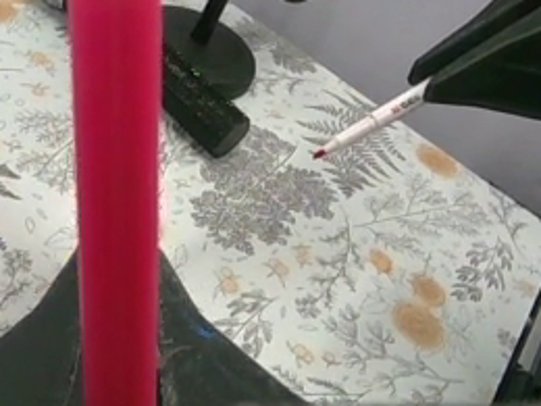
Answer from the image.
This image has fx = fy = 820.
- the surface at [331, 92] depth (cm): 76.5
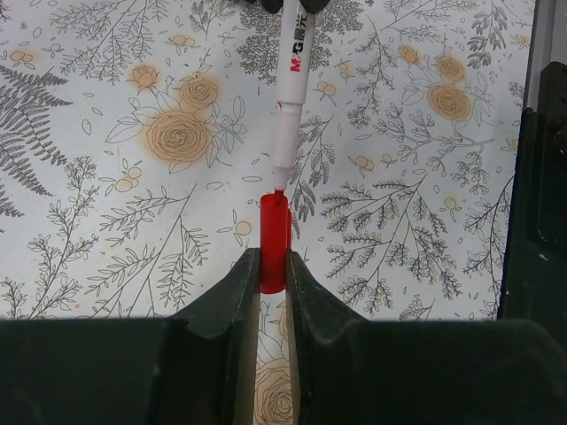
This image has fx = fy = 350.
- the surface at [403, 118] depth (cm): 27.0
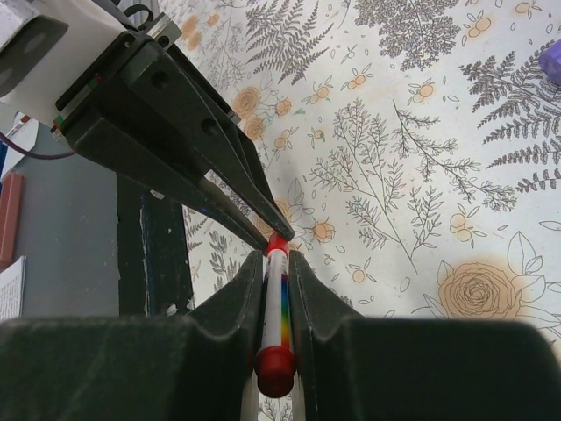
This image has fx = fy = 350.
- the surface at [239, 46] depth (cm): 41.2
